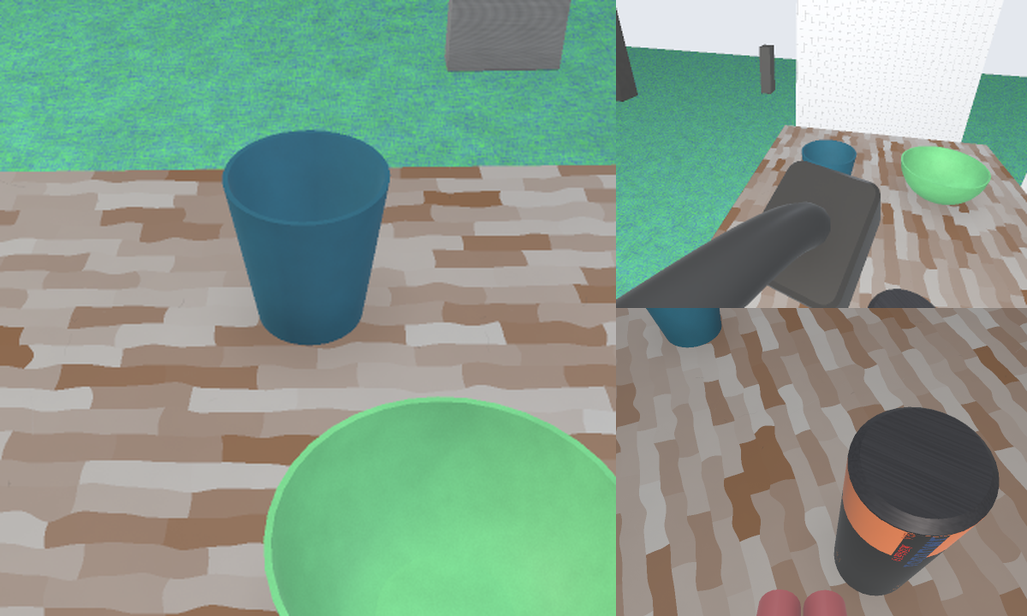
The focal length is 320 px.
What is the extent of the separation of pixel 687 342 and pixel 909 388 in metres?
0.232

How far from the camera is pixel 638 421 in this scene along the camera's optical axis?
290 mm

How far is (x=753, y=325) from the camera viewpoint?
0.359 m

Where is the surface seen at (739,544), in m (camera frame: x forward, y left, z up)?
(0.233, 0.060, -0.060)

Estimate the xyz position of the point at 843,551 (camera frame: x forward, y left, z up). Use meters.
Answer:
(0.176, -0.012, -0.049)

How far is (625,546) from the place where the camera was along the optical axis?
0.232 meters

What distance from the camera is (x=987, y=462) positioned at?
0.114 metres

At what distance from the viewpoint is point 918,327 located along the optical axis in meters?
0.357

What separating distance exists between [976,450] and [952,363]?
0.245 m

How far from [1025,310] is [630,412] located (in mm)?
431

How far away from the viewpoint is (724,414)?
0.294 meters

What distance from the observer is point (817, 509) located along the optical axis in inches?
9.75

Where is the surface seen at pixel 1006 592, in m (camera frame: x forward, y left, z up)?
(0.219, -0.122, -0.086)

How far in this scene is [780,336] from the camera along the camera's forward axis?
34.9 cm

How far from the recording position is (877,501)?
108 mm

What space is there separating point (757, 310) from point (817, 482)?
233 millimetres
